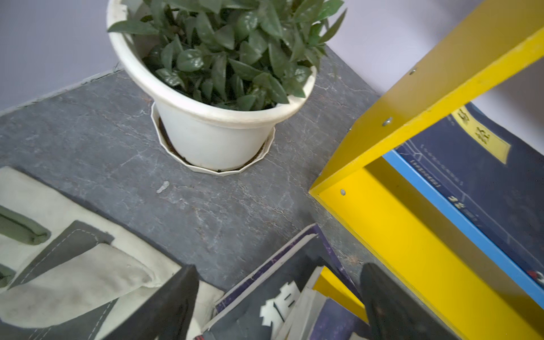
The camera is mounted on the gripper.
Would you say the yellow title label seen at column 488, row 139 or the potted plant seen at column 218, row 86 is closer to the gripper's fingertips?
[a] the yellow title label
[b] the potted plant
b
Imagine someone sliding the yellow title label seen at column 488, row 139 over to the plant pot seen at column 218, row 137. Right or left, in the image?
[a] right
[b] left
b
